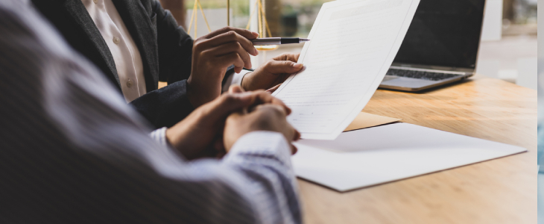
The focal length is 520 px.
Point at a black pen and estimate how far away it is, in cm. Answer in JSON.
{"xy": [278, 40], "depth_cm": 88.2}
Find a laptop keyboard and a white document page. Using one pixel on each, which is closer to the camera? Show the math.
Laptop keyboard: at (420, 75), depth: about 121.4 cm
White document page: at (390, 154), depth: about 60.8 cm
Depths: 60.8 < 121.4
Closer to the camera: white document page
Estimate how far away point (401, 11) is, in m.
0.72
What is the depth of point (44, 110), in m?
0.37
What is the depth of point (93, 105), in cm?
38.6
